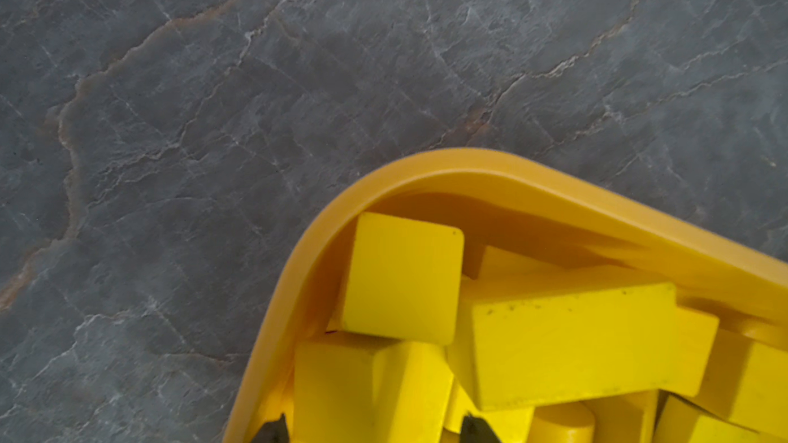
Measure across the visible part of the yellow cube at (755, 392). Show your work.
Physical size ≈ 2.9 cm
Opposite edges: (744, 426), (772, 347)
Size in the image = sqrt((772 - 744)^2 + (426 - 347)^2) = 84 px
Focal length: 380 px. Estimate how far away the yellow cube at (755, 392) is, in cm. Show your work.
Depth = focal length * physical size / size in the image = 380 * 2.9 / 84 = 13.1 cm
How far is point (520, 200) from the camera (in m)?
0.106
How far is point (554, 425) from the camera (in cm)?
13.3
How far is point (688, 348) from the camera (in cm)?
13.5
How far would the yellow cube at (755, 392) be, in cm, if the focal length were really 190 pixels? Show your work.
Depth = focal length * physical size / size in the image = 190 * 2.9 / 84 = 6.6 cm
